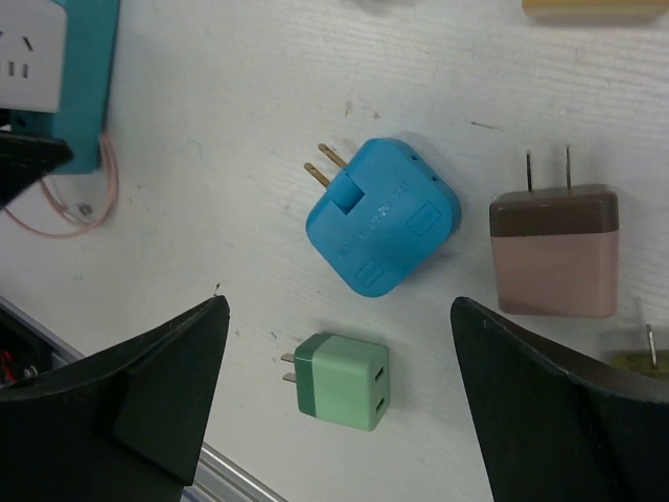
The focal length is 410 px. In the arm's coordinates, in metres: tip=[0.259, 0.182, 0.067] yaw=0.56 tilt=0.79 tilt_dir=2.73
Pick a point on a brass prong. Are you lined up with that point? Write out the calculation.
Brass prong: pixel (324, 146)
Going straight down, the gripper lands at: (389, 275)
Error right in the picture ~ -0.042 m
Error up in the picture ~ 0.057 m
Picture right, in the arm's axes = (cos(yaw), sin(yaw)) = (cos(0.56), sin(0.56)) = (0.847, 0.531)
Picture up, in the arm's axes = (-sin(yaw), cos(yaw)) = (-0.531, 0.847)
Move = error right * picture right + error up * picture up = -0.042 * (0.847, 0.531) + 0.057 * (-0.531, 0.847) = (-0.066, 0.026) m
New position = tip + move = (0.259, 0.182) + (-0.066, 0.026) = (0.193, 0.208) m
Distance to move = sqrt((-0.066)**2 + 0.026**2) = 0.071 m
Lined up (within 0.02 m)? 0.071 >= 0.02, so no
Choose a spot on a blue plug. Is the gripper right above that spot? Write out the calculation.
Blue plug: pixel (384, 214)
Going straight down, the gripper lands at: (389, 275)
Error right in the picture ~ -0.003 m
Error up in the picture ~ 0.028 m
Picture right, in the arm's axes = (cos(yaw), sin(yaw)) = (cos(0.56), sin(0.56)) = (0.847, 0.531)
Picture up, in the arm's axes = (-sin(yaw), cos(yaw)) = (-0.531, 0.847)
Move = error right * picture right + error up * picture up = -0.003 * (0.847, 0.531) + 0.028 * (-0.531, 0.847) = (-0.017, 0.022) m
New position = tip + move = (0.259, 0.182) + (-0.017, 0.022) = (0.242, 0.204) m
Distance to move = sqrt((-0.017)**2 + 0.022**2) = 0.028 m
Lined up (within 0.02 m)? 0.028 >= 0.02, so no
